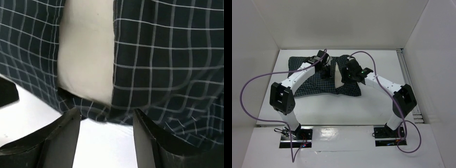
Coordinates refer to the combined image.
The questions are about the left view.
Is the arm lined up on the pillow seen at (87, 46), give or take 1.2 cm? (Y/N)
N

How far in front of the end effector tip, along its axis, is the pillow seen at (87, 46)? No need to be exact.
0.07 m

